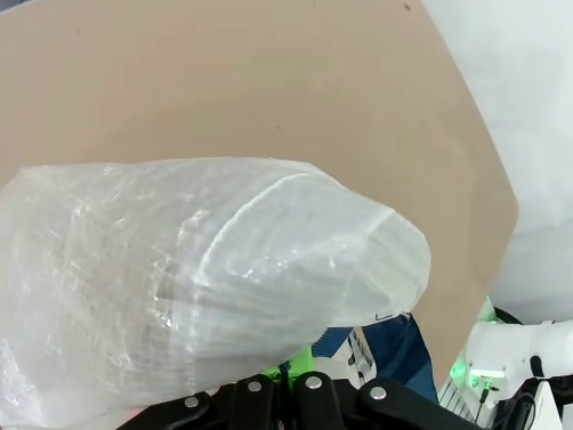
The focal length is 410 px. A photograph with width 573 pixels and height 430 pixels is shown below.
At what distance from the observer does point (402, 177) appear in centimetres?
51.7

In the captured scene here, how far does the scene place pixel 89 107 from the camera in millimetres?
287

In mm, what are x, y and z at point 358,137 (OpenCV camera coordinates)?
(85, -92, 476)

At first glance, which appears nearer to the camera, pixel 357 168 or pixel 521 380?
pixel 357 168

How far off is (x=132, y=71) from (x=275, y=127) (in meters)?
0.148

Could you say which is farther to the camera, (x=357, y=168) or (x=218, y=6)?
(x=357, y=168)

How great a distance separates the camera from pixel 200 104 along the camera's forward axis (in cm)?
35.1

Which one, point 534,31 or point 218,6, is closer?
point 218,6

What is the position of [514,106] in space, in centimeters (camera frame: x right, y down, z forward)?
(68.1, -33.2, 108.7)

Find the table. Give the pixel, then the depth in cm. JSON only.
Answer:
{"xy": [227, 49], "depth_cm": 38.0}

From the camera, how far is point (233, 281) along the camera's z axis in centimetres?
12.3

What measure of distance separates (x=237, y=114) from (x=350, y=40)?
0.755 feet

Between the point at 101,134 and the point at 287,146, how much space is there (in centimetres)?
18.2

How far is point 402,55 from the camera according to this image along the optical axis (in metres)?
0.584

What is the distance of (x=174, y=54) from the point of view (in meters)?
0.341

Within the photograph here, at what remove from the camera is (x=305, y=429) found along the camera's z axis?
8.5 cm

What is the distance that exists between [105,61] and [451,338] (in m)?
0.526

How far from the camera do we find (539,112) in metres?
1.034
